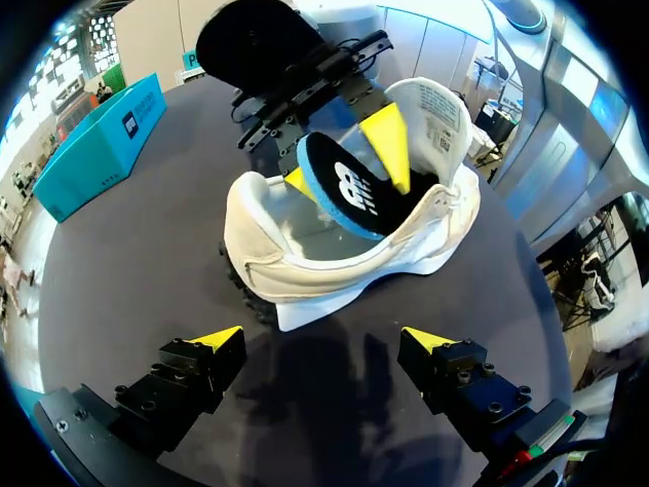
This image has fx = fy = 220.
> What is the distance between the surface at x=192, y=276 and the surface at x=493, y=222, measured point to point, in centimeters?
40.5 cm
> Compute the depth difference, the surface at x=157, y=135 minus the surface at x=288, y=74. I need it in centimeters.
22.7 cm
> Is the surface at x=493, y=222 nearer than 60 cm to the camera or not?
yes
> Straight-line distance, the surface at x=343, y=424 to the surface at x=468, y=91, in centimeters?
301.3 cm
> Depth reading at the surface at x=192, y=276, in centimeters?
19.3 cm
